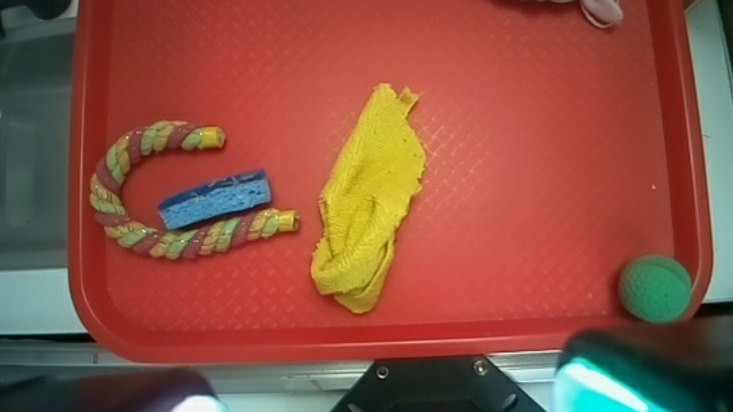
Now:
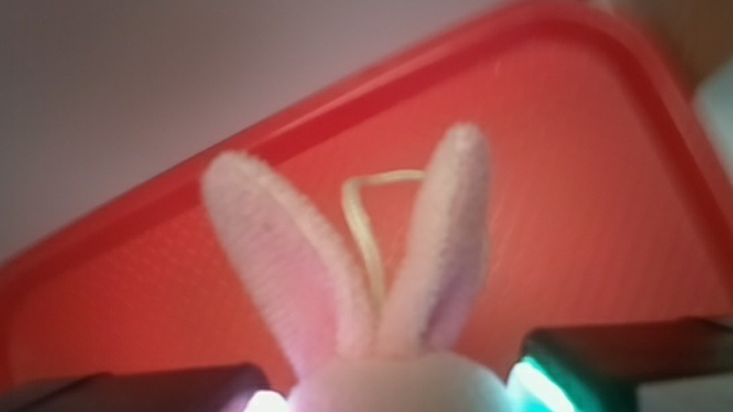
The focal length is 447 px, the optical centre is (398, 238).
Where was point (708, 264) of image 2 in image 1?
[655, 111]
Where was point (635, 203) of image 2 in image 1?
[625, 55]
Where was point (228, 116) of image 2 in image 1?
out of view
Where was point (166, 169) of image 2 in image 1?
out of view
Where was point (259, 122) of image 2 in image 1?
out of view
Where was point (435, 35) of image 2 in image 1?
out of view
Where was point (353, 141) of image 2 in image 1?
out of view
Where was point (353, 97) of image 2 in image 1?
out of view
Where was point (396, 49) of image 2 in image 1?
out of view
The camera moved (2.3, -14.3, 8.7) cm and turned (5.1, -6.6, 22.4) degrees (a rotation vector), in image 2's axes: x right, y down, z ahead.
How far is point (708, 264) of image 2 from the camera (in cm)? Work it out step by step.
In image 1: (655, 111)
Lens distortion: too large to triangulate
Estimated depth ≈ 20.4 cm
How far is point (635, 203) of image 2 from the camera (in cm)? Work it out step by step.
In image 1: (625, 55)
Lens distortion: too large to triangulate
Estimated depth ≈ 21.2 cm
